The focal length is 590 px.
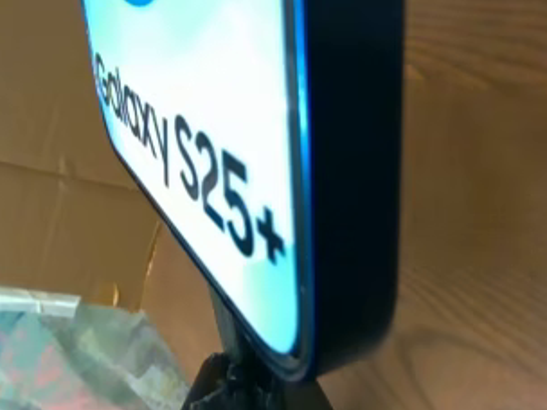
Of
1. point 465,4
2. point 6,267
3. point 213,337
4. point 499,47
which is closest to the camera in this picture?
point 499,47

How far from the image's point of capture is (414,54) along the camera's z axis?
536 mm

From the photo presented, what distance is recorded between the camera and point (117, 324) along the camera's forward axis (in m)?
1.021

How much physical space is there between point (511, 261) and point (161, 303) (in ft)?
2.105

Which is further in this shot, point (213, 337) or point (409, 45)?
point (213, 337)

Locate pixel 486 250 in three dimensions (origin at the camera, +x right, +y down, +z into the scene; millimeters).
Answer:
(153, 33, 433)

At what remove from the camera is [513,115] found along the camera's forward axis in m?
0.433

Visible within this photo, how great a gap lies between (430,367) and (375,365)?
61 mm

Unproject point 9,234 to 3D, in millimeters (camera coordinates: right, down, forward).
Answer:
(-411, 46, 886)

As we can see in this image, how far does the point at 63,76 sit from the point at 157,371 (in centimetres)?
56.1

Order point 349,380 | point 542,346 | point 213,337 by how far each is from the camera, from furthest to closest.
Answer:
point 213,337
point 349,380
point 542,346

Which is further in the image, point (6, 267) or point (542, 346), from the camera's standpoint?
point (6, 267)

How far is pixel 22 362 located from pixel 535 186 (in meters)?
0.860

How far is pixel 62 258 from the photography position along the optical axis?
0.937 m

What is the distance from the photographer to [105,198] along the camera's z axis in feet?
3.080

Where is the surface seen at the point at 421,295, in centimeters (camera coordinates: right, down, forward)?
(11.7, 7.2, 47.6)

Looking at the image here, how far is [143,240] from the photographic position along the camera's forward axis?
3.250 feet

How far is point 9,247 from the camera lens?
0.892 m

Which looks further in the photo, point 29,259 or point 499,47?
point 29,259

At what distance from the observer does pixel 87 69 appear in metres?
0.867

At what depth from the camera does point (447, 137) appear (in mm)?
484

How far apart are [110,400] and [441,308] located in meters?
0.788

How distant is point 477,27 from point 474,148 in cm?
10.2
